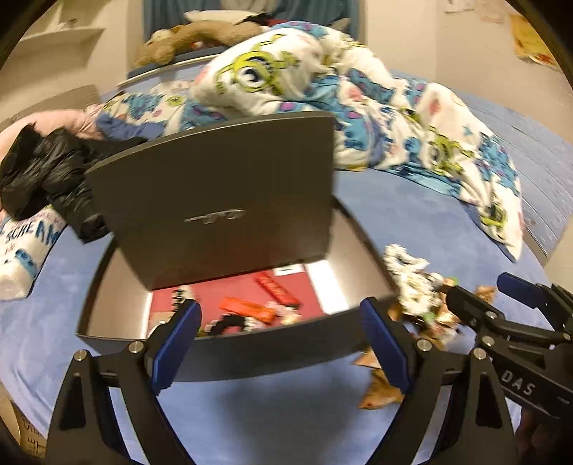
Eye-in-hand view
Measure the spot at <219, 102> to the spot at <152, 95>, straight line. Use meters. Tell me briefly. It's about 0.925 meters.
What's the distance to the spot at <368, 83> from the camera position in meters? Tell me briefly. Roughly 0.608 meters.
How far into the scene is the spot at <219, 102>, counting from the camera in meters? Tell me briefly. I'd estimate 0.516 meters.
